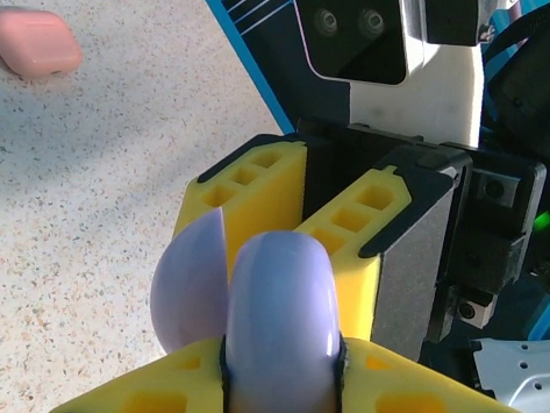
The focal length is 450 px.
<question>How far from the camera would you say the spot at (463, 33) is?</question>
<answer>Roughly 0.133m</answer>
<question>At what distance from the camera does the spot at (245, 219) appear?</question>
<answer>Roughly 0.140m</answer>
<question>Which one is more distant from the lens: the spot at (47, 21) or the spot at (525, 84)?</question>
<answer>The spot at (47, 21)</answer>
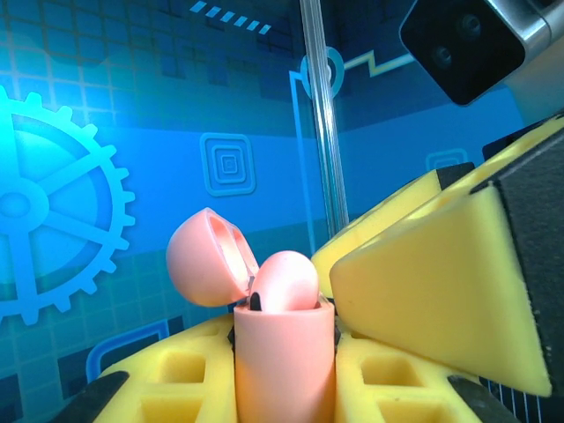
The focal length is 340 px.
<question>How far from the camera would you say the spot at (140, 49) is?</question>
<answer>Roughly 0.536m</answer>
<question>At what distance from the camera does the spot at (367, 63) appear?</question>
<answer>Roughly 0.737m</answer>
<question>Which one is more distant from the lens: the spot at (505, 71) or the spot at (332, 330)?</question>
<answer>The spot at (505, 71)</answer>
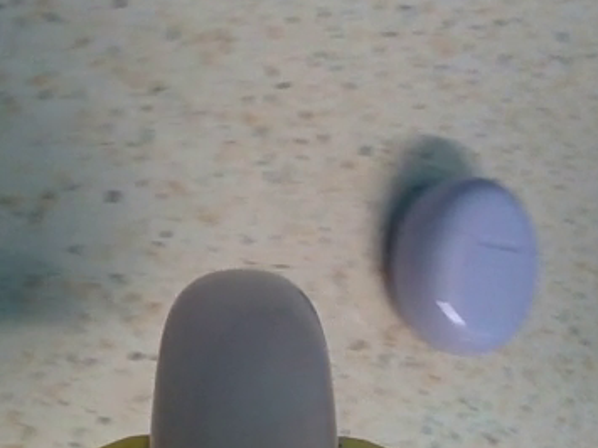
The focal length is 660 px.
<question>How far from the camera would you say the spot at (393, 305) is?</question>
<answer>Roughly 0.184m</answer>
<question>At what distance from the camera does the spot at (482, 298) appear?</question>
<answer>Roughly 0.177m</answer>
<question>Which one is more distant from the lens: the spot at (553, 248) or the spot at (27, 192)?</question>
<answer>The spot at (553, 248)</answer>
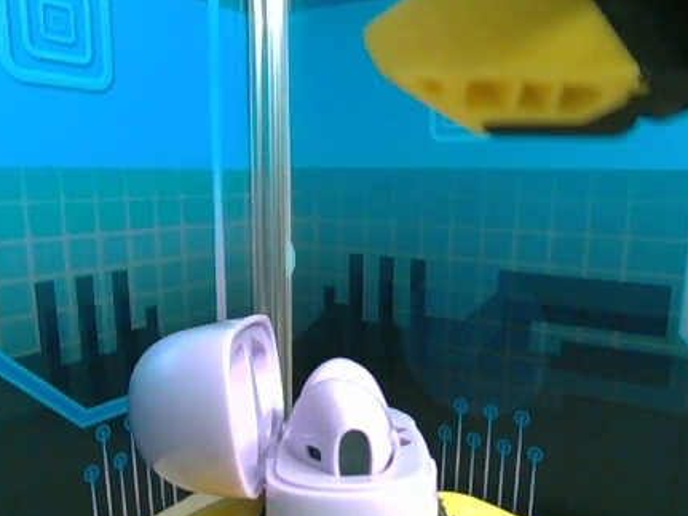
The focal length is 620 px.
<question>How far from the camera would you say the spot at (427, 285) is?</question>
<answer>Roughly 0.737m</answer>
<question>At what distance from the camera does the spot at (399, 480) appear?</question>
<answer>Roughly 0.064m</answer>
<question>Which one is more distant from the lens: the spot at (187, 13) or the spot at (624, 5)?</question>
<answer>The spot at (187, 13)</answer>
